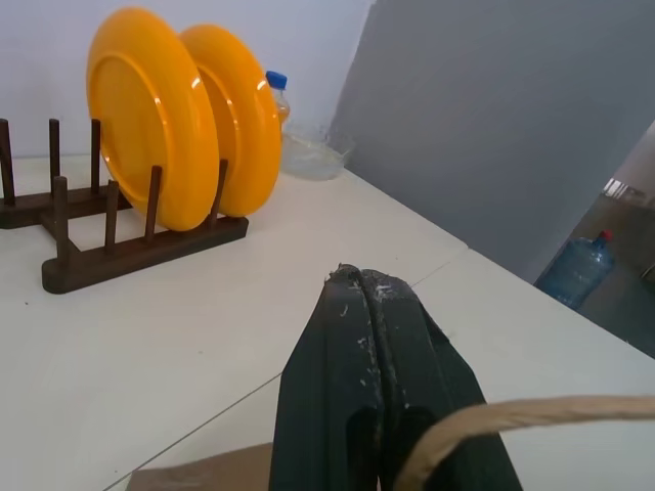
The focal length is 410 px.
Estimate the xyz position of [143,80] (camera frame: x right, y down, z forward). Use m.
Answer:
(-0.146, -0.134, 0.316)

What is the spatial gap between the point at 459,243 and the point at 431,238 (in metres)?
0.052

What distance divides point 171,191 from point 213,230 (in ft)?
0.283

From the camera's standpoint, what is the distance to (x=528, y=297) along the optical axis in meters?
0.586

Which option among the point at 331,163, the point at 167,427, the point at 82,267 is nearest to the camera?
the point at 167,427

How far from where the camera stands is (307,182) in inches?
27.63

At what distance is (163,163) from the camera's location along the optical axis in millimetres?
344

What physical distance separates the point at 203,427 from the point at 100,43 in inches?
13.12

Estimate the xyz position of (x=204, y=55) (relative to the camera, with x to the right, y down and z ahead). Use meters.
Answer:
(-0.116, -0.180, 0.372)

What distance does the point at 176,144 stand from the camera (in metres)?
0.327

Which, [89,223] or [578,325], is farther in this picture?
[578,325]

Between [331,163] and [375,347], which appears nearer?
[375,347]

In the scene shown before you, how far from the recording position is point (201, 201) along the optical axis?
0.356m

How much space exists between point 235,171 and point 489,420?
1.229 feet

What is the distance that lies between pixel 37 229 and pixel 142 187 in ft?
0.340

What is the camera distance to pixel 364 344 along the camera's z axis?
0.067 meters

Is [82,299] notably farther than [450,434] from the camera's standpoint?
Yes

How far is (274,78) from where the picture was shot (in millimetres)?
525

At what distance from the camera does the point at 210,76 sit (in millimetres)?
369

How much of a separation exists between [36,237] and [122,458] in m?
0.238

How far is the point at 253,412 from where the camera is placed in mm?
296

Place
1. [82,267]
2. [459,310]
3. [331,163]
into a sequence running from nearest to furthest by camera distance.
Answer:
[82,267], [459,310], [331,163]

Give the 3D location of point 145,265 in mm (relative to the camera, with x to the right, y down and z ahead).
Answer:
(-173, 15, 380)
